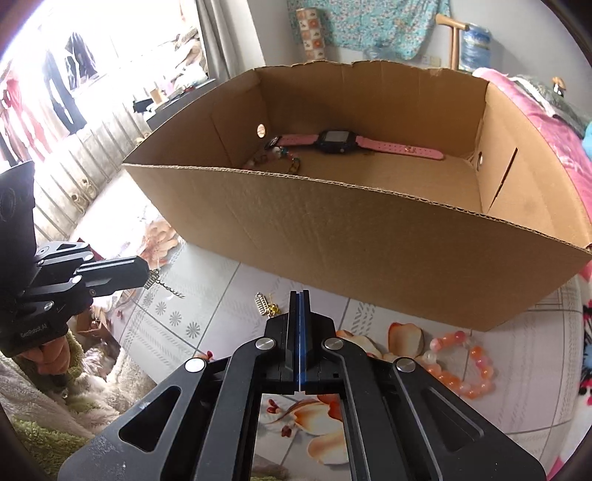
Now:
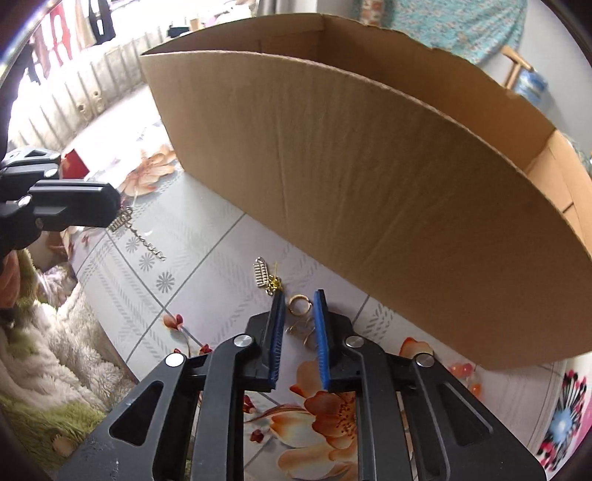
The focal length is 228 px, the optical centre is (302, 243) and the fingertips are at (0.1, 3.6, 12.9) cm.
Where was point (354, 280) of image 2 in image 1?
[335, 290]
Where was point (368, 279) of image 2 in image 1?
[347, 286]
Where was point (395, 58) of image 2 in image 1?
[326, 86]
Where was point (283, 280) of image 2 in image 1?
[279, 305]
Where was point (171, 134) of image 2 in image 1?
[166, 216]
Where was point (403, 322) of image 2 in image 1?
[385, 312]
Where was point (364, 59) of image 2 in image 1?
[303, 95]
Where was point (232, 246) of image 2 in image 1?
[236, 290]
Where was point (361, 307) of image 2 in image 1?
[345, 309]
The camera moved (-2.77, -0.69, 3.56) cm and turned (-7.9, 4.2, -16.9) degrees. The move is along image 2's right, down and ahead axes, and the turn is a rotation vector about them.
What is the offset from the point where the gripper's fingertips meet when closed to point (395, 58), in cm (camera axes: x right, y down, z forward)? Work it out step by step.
In image 1: (326, 86)
Lens distortion: too large to triangulate
Depth by eye ~ 16.8 cm
Right of the camera ~ 10.0 cm
Down from the camera ~ -19.9 cm
From the fingertips = (right, down, depth) - fingertips = (10.0, -19.9, 16.8) - (0.1, 3.6, 12.9) = (9.9, -23.5, 3.9) cm
Is that point where the fingertips would close? no
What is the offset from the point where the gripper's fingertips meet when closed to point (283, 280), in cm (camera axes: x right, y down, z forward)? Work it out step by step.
In image 1: (279, 305)
Lens distortion: too large to triangulate
Depth by eye ~ 13.5 cm
Right of the camera = (x - centre x) * depth / focal length = (283 - 302) * 13.5 / 228 = -1.1 cm
Down from the camera = (y - centre y) * depth / focal length = (280 - 243) * 13.5 / 228 = 2.2 cm
From the fingertips = (right, down, depth) - fingertips = (-1.1, 2.2, 13.5) - (0.1, 3.6, 12.9) = (-1.2, -1.4, 0.6) cm
Is that point where the fingertips would close? maybe
